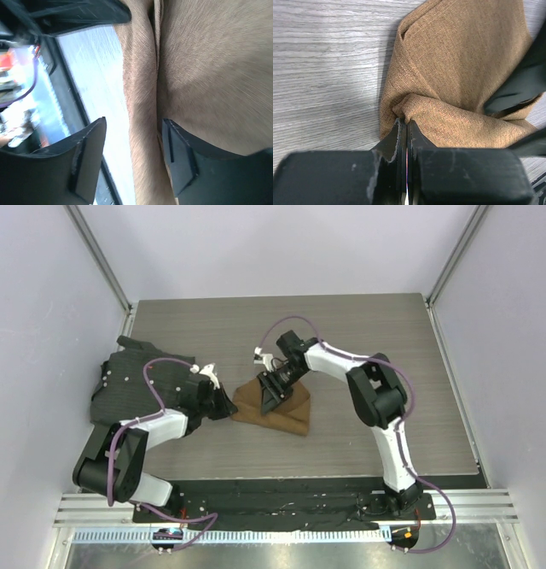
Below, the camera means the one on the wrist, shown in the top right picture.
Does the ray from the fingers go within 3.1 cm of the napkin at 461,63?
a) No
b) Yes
a

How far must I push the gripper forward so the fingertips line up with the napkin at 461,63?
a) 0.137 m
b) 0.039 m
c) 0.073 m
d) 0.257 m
c

